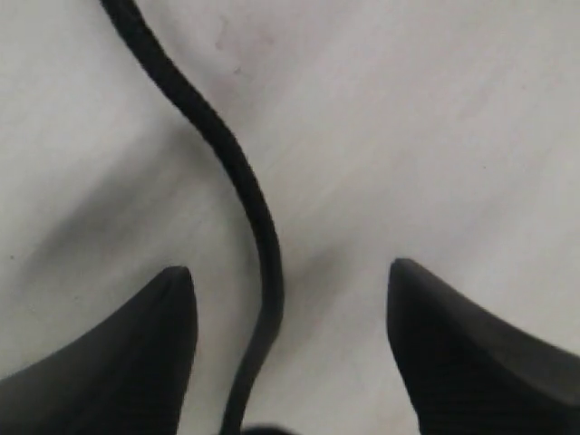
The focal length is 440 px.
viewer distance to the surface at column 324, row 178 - 13.8 cm.
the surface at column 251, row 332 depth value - 15.2 cm.
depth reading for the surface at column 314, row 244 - 14.5 cm.
